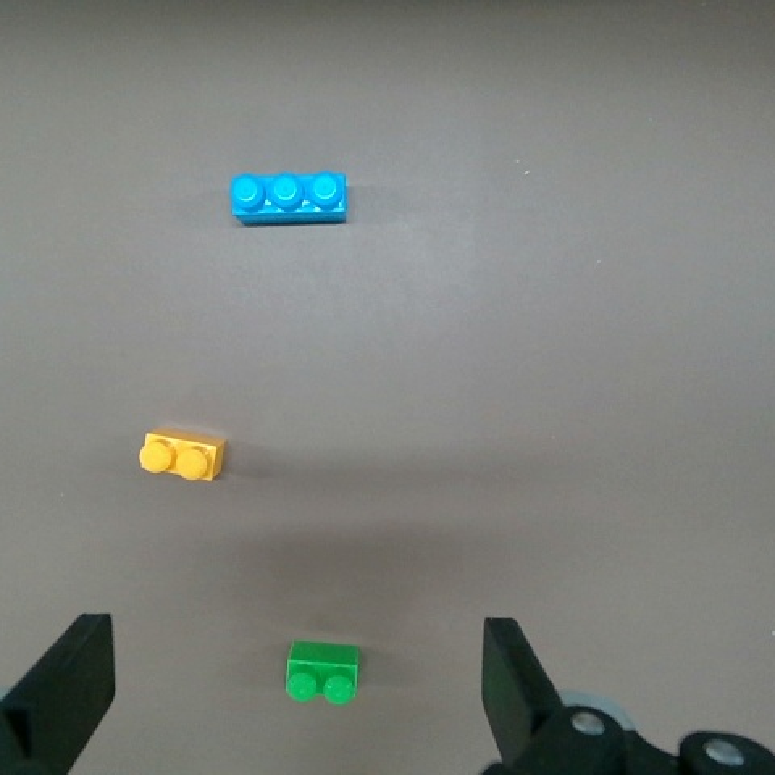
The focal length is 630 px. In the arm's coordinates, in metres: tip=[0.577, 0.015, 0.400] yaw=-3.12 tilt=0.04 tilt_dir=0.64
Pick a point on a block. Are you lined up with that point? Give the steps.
Block: at (183, 456)
Going straight down, the gripper lands at: (346, 412)
Offset right in the picture: about -0.137 m
Offset up in the picture: about -0.028 m
Picture right, in the arm's axes = (cos(yaw), sin(yaw)) = (cos(-3.12), sin(-3.12)) = (-1.000, -0.022)
Picture up, in the arm's axes = (-sin(yaw), cos(yaw)) = (0.022, -1.000)
Move = offset right * picture right + offset up * picture up = -0.137 * (-1.000, -0.022) + (-0.028) * (0.022, -1.000) = (0.136, 0.031) m
Target = tip + move = (0.577, 0.015) + (0.136, 0.031) = (0.713, 0.046) m
Distance to move = sqrt(0.136^2 + 0.031^2) = 0.139 m
Lined up (within 0.02 m)? 0.139 >= 0.02, so no
